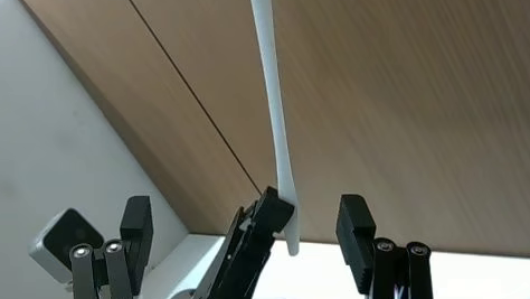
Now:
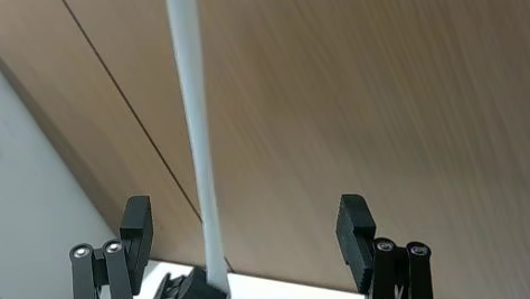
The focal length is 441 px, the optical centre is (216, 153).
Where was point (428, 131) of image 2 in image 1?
[472, 84]
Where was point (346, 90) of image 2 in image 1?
[391, 52]
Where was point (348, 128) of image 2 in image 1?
[395, 89]
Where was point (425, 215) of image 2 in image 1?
[473, 167]
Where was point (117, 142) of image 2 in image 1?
[178, 124]
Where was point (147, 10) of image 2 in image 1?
out of view
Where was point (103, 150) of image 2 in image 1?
[164, 133]
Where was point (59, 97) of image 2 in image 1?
[123, 87]
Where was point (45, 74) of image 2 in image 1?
[110, 66]
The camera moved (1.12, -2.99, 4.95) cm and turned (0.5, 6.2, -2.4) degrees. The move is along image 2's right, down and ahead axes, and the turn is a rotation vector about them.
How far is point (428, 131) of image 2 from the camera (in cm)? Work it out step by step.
Same point in image 1: (472, 84)
Lens distortion: small
Corrected for the turn = (472, 84) rotated by (-0.5, -6.2, 2.4) degrees = (414, 101)
Disparity in y = 101 - 131 = -30 px
Pixels from centre = 101 - 153 = -52 px
Depth = (focal length * move down - pixels from centre * move ahead) / disparity = (441 * (-2.99) - (-52) * 4.95) / (-30) = (-1318.59 - (-257.4)) / (-30) = -1061.19 / (-30) = 35.4 cm
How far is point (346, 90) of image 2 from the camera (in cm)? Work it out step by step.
Same point in image 1: (391, 52)
Lens distortion: small
Corrected for the turn = (391, 52) rotated by (-0.5, -6.2, 2.4) degrees = (341, 66)
Disparity in y = 66 - 90 = -24 px
Pixels from centre = 66 - 153 = -87 px
Depth = (focal length * move down - pixels from centre * move ahead) / disparity = (441 * (-2.99) - (-87) * 4.95) / (-24) = (-1318.59 - (-430.65)) / (-24) = -887.94 / (-24) = 37.0 cm
